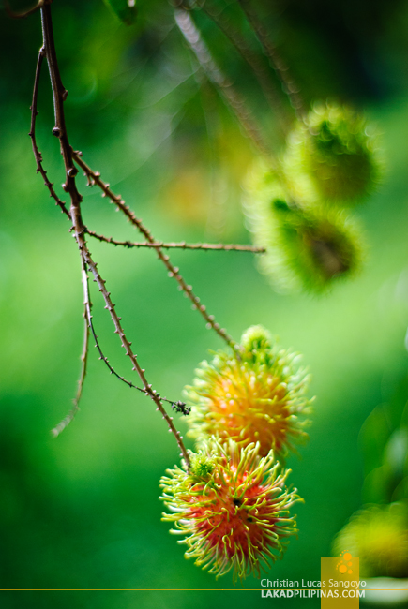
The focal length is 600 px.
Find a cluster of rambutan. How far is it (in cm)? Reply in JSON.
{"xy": [239, 457], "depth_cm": 20.8}
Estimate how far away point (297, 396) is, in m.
0.24
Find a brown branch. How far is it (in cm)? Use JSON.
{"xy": [158, 250], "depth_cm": 20.5}
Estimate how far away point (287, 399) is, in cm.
23.1
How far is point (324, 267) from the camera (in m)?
0.29
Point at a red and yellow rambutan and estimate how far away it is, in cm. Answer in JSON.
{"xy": [230, 508], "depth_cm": 19.4}
